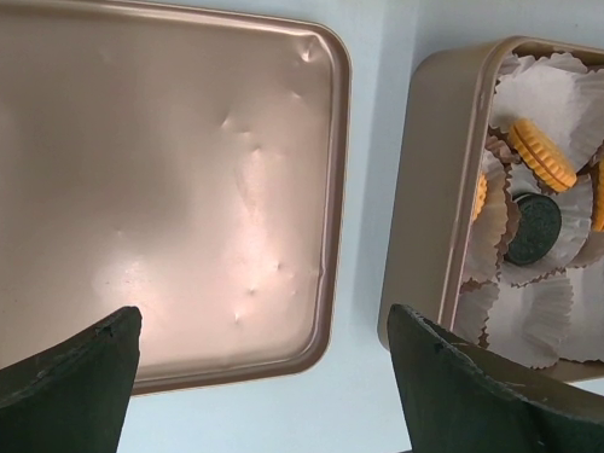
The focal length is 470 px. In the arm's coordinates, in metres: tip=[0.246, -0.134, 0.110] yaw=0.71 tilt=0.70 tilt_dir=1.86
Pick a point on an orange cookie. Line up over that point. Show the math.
Orange cookie: pixel (536, 150)
Spot straight below the gripper: (200, 248)
Offset right in the image: about 0.181 m
Offset up in the image: about 0.048 m
Image right, in the arm's axes = (cos(yaw), sin(yaw)) = (cos(0.71), sin(0.71)) = (0.758, 0.652)
Image up, in the arm's axes = (-sin(yaw), cos(yaw)) = (-0.652, 0.758)
Move = offset right * image right + offset up * image up = 0.181 * (0.758, 0.652) + 0.048 * (-0.652, 0.758) = (0.106, 0.154) m
Target = tip + move = (0.246, -0.134) + (0.106, 0.154) = (0.352, 0.020) m
Length of the move = sqrt(0.106^2 + 0.154^2) = 0.187 m
Lined up already (within 0.02 m)? 0.187 >= 0.02, so no
